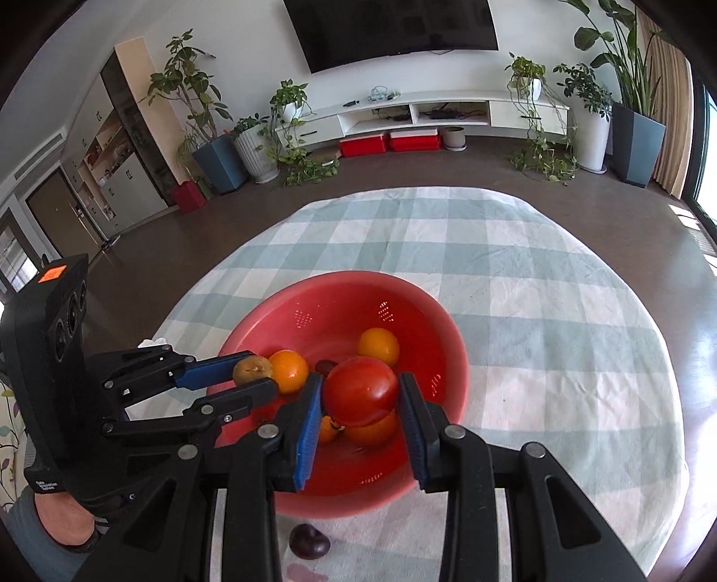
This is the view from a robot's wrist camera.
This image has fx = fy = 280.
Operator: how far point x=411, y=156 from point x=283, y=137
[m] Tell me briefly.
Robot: The Euclidean distance from point x=411, y=156 to point x=283, y=137 measures 0.960 metres.
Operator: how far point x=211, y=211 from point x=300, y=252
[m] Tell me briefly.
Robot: The Euclidean distance from point x=211, y=211 to point x=300, y=252 measures 2.272 metres.
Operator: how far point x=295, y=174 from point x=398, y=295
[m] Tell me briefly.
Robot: The Euclidean distance from point x=295, y=174 to point x=398, y=295 measures 1.977 metres.
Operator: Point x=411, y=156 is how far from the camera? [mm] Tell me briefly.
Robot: The camera is separated from point x=411, y=156 by 1655 millimetres.
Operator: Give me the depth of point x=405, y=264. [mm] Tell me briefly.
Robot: Relative to the camera, point x=405, y=264 sits at a depth of 314 millimetres.
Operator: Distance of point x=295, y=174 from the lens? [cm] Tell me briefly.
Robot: Point x=295, y=174 appears at a camera distance of 184.1 centimetres.
